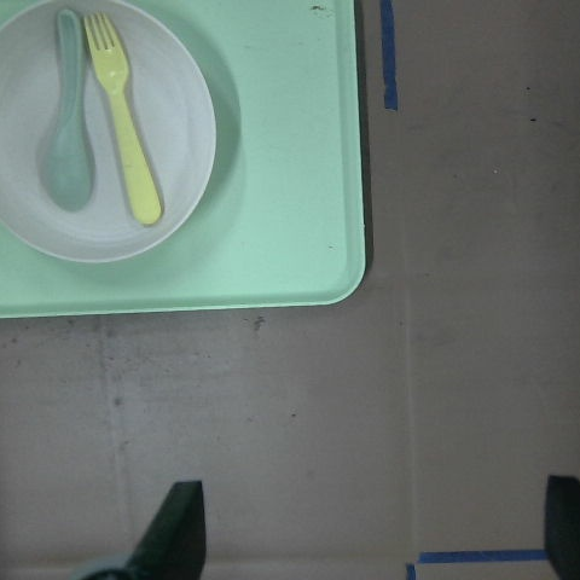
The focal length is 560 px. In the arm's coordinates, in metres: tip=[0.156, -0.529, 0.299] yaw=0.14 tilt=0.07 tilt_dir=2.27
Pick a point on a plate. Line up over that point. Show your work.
Plate: at (11, 91)
Where the gripper would land: (361, 345)
Offset right in the image ≈ -0.269 m
Offset up in the image ≈ 0.208 m
Image right, in the arm's axes = (cos(yaw), sin(yaw)) = (cos(0.14), sin(0.14)) = (0.990, 0.140)
Image up, in the arm's axes = (-sin(yaw), cos(yaw)) = (-0.140, 0.990)
Move = offset right * image right + offset up * image up = -0.269 * (0.990, 0.140) + 0.208 * (-0.140, 0.990) = (-0.295, 0.168) m
Goal = tip + move = (0.156, -0.529) + (-0.295, 0.168) = (-0.139, -0.361) m
Length of the move = sqrt((-0.295)^2 + 0.168^2) = 0.339 m
Already lined up (within 0.02 m)? 0.339 >= 0.02, so no
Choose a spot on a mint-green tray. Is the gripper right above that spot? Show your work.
Mint-green tray: at (272, 236)
Where the gripper would land: (361, 345)
Offset right in the image ≈ -0.069 m
Offset up in the image ≈ 0.090 m
Image right, in the arm's axes = (cos(yaw), sin(yaw)) = (cos(0.14), sin(0.14)) = (0.990, 0.140)
Image up, in the arm's axes = (-sin(yaw), cos(yaw)) = (-0.140, 0.990)
Move = offset right * image right + offset up * image up = -0.069 * (0.990, 0.140) + 0.090 * (-0.140, 0.990) = (-0.081, 0.079) m
Goal = tip + move = (0.156, -0.529) + (-0.081, 0.079) = (0.075, -0.450) m
Length of the move = sqrt((-0.081)^2 + 0.079^2) = 0.113 m
Lined up (within 0.02 m)? 0.113 >= 0.02, so no
